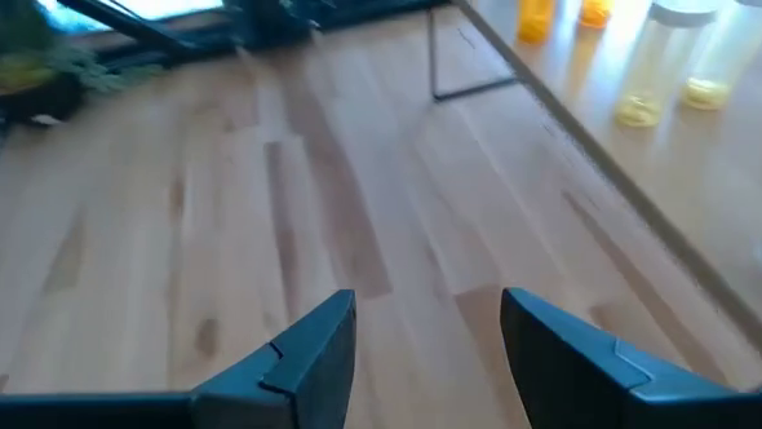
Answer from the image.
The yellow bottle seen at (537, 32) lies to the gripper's right.
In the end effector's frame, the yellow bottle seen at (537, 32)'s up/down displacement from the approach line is eighty-three millimetres up.
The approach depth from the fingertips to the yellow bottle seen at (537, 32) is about two hundred eleven millimetres.
